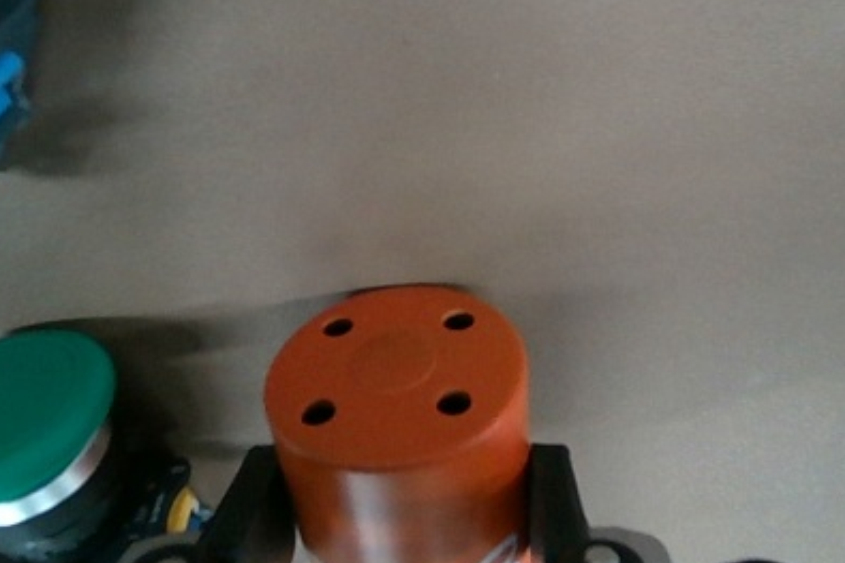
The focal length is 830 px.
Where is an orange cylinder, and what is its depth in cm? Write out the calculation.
Position in the image: (396, 392)
Edge pixels: (291, 490), (524, 480)
Span in pixels = √((524 - 291)² + (490 - 480)²) = 233 px
True span ≈ 3.8 cm
Depth = focal length · true span / span in pixels = 830 · 3.8 / 233 = 13.5 cm
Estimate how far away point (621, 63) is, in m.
0.138
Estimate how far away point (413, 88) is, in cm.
13.9
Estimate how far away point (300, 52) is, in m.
0.135
